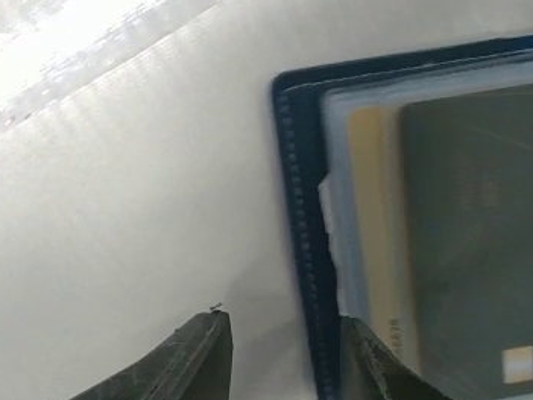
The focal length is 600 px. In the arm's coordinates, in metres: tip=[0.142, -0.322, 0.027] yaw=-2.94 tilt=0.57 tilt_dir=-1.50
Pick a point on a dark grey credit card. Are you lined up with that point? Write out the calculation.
Dark grey credit card: at (504, 168)
Where the gripper would land: (280, 298)
Offset right in the picture ~ 0.056 m
Offset up in the picture ~ 0.038 m
Picture right, in the arm's axes = (cos(yaw), sin(yaw)) = (cos(-2.94), sin(-2.94)) = (-0.980, -0.200)
Picture up, in the arm's axes = (-sin(yaw), cos(yaw)) = (0.200, -0.980)
Move = offset right * picture right + offset up * picture up = 0.056 * (-0.980, -0.200) + 0.038 * (0.200, -0.980) = (-0.047, -0.048) m
New position = tip + move = (0.142, -0.322) + (-0.047, -0.048) = (0.095, -0.370) m
Distance to move = sqrt((-0.047)**2 + (-0.048)**2) = 0.067 m
Lined up (within 0.02 m)? 0.067 >= 0.02, so no
